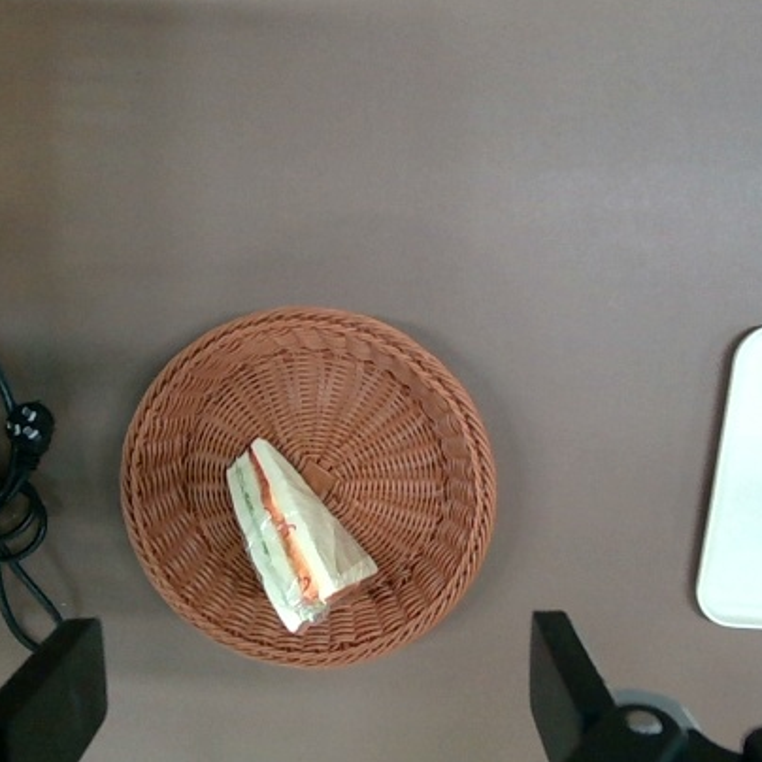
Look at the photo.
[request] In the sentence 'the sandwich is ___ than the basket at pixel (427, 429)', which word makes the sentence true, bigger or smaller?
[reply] Smaller.
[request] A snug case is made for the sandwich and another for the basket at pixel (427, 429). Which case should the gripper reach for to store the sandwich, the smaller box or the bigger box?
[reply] The smaller box.
